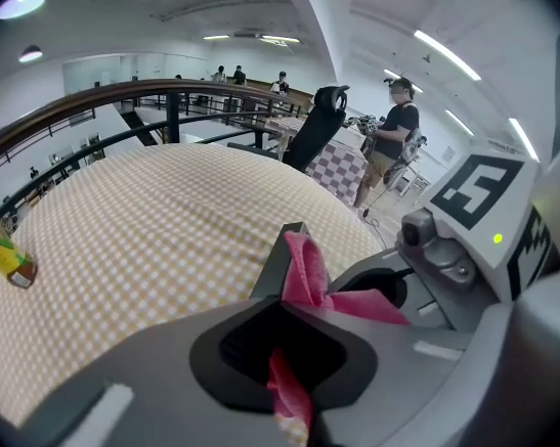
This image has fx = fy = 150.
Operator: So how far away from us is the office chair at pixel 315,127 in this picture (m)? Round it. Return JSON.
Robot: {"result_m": 0.85}
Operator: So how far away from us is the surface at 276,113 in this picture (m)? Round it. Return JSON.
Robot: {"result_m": 1.77}
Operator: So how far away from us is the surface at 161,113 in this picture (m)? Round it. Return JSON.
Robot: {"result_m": 3.54}
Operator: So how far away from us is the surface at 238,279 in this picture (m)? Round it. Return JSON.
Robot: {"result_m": 0.22}
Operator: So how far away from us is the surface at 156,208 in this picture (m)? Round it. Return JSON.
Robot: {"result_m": 0.27}
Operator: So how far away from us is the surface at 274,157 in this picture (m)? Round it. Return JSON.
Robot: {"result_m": 0.70}
